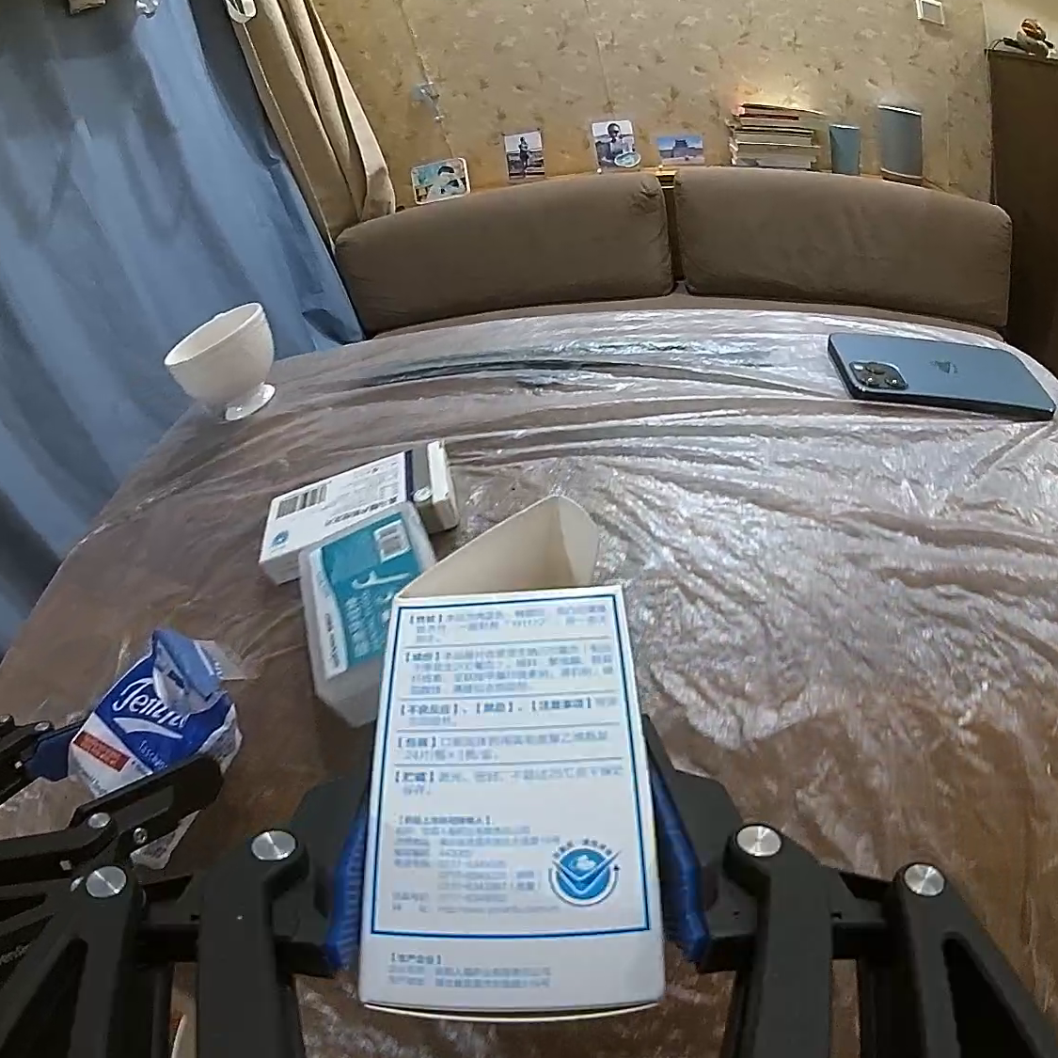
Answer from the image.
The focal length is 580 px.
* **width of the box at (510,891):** 4 cm
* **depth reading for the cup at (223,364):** 35 cm
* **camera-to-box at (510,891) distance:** 7 cm
